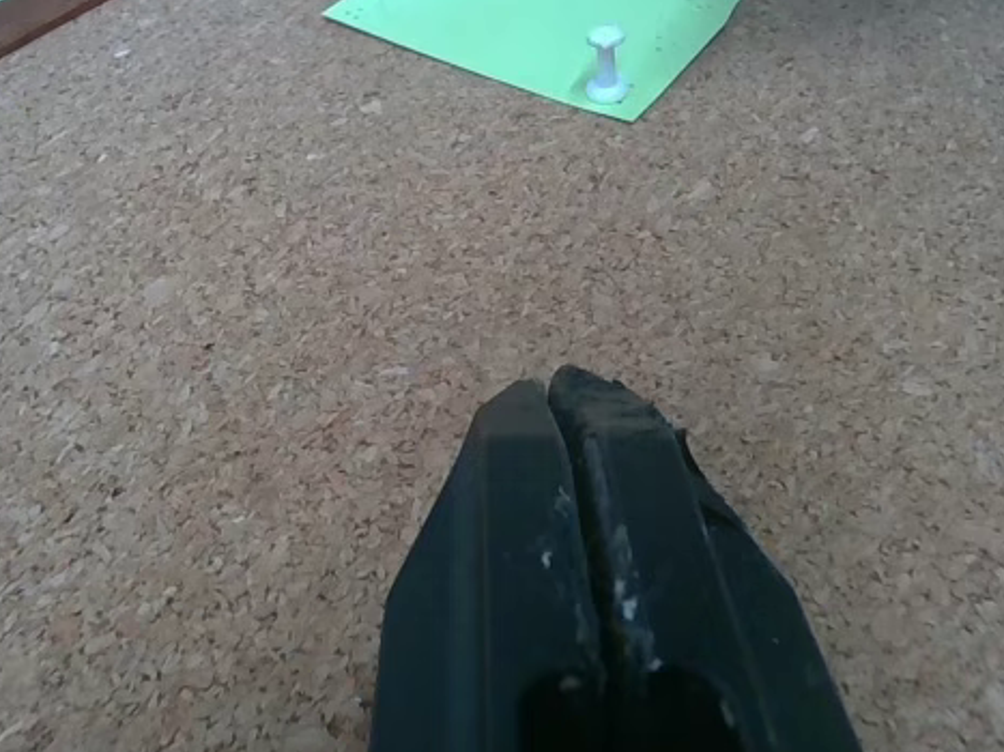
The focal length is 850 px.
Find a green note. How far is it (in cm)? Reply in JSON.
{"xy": [499, 5], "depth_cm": 17.7}
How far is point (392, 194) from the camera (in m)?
0.138
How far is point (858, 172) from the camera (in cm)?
13.7
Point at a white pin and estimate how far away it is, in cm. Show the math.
Location: (605, 87)
Edges: (608, 26), (608, 104)
Size in the image = 104 - 26 = 78 px
True size ~ 1.4 cm
Distance from the camera = focal length * true size / size in the image = 850 * 1.4 / 78 = 15.3 cm
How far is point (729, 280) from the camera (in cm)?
12.2
